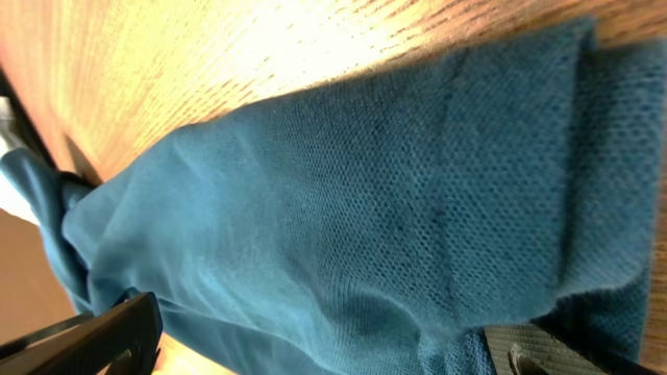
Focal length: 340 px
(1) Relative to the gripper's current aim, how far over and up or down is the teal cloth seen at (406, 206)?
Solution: right: 0.019 m, up: 0.031 m
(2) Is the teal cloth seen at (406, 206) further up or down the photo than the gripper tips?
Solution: up
